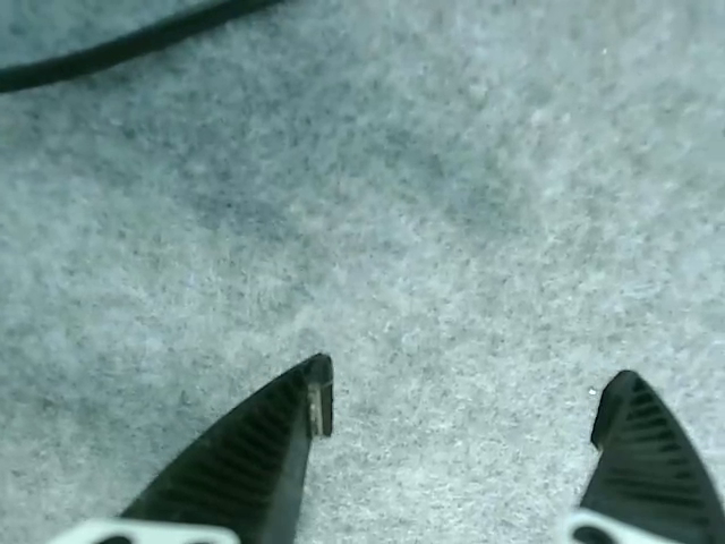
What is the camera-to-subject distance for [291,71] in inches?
5.01

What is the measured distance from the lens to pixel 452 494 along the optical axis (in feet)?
0.589

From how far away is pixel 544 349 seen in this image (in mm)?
159

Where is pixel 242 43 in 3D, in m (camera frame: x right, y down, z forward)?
(-0.033, -0.056, 0.125)

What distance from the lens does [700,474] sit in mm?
84

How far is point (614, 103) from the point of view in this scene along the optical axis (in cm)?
13.2

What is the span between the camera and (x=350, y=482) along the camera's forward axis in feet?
0.574

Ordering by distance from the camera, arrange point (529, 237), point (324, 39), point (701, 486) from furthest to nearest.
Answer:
1. point (529, 237)
2. point (324, 39)
3. point (701, 486)

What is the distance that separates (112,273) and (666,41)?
6.28 inches

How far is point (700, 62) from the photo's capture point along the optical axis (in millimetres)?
129

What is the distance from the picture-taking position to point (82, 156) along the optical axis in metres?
0.134

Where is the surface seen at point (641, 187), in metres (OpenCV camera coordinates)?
(0.073, -0.024, 0.141)

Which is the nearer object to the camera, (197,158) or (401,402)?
(197,158)

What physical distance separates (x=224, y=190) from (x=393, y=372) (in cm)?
7.4

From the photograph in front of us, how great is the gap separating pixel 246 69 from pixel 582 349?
126 millimetres

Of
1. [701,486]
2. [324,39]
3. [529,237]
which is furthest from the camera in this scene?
[529,237]

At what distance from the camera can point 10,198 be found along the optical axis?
138 millimetres

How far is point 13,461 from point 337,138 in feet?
0.502

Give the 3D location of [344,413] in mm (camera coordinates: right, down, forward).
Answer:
(-10, 45, 165)

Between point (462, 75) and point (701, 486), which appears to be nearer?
point (701, 486)

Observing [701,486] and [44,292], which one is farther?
[44,292]

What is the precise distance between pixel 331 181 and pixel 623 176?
0.079m

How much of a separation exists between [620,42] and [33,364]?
18.8cm
